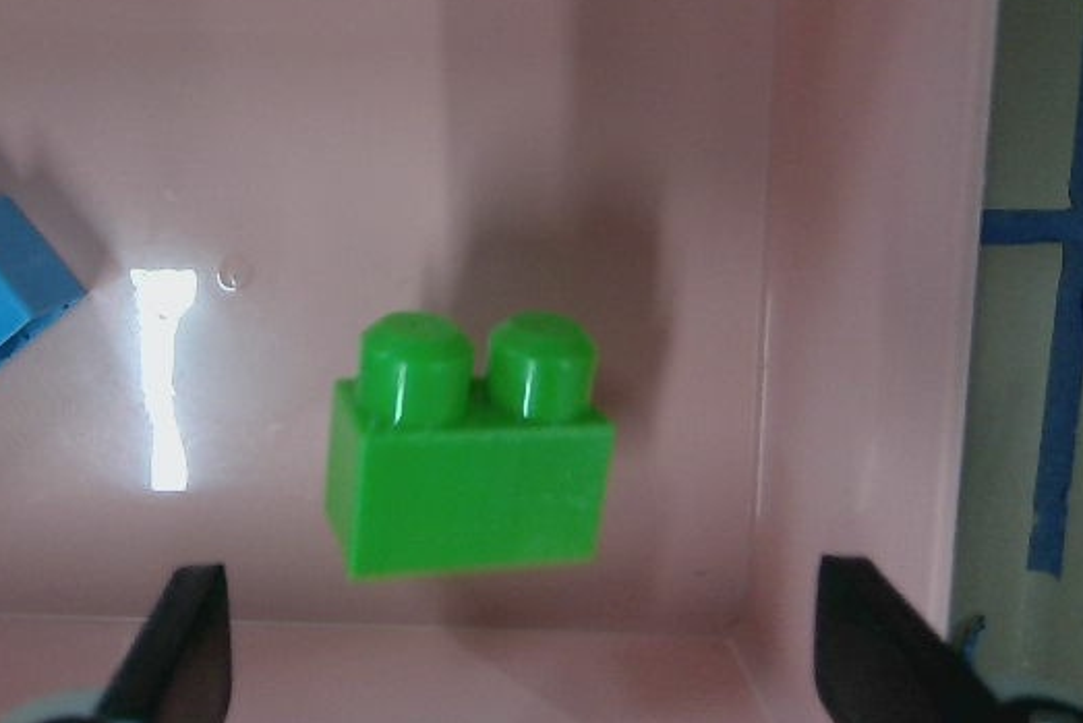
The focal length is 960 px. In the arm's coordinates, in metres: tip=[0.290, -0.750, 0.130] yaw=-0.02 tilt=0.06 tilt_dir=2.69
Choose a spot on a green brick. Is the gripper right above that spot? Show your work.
Green brick: at (456, 473)
Spot straight below the gripper: (515, 494)
Gap right in the picture ≈ -0.013 m
Gap up in the picture ≈ 0.006 m
Picture right, in the arm's axes = (cos(yaw), sin(yaw)) = (cos(-0.02), sin(-0.02)) = (1.000, -0.020)
Picture up, in the arm's axes = (-sin(yaw), cos(yaw)) = (0.020, 1.000)
Move = gap right × picture right + gap up × picture up = -0.013 × (1.000, -0.020) + 0.006 × (0.020, 1.000) = (-0.013, 0.006) m
Goal = tip + move = (0.290, -0.750) + (-0.013, 0.006) = (0.277, -0.744) m
Length of the move = √((-0.013)² + 0.006²) = 0.014 m
Lined up (within 0.02 m)? 0.014 < 0.02, so yes
